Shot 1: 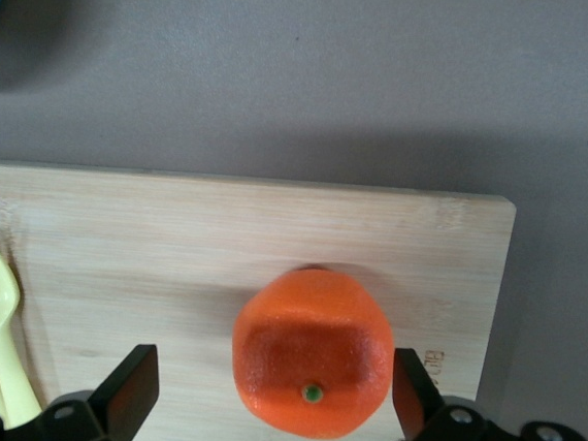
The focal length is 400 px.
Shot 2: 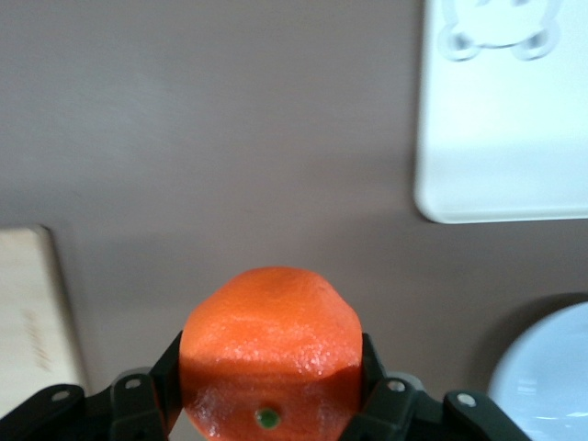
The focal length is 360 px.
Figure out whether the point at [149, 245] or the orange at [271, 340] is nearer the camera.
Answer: The orange at [271, 340]
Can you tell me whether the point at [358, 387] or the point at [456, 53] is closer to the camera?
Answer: The point at [358, 387]
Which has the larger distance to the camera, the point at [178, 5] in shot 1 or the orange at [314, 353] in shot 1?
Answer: The point at [178, 5] in shot 1
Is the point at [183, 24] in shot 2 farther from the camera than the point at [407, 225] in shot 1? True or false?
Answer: True
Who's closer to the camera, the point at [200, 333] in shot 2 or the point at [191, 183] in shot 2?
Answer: The point at [200, 333] in shot 2
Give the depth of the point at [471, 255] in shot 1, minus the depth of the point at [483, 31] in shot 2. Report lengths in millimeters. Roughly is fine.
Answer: -126 mm
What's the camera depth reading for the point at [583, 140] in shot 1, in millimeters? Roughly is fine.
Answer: Approximately 192 mm
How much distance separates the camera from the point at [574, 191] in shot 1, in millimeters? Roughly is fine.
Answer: Approximately 199 mm
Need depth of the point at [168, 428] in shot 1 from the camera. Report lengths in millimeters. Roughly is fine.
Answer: Approximately 245 mm
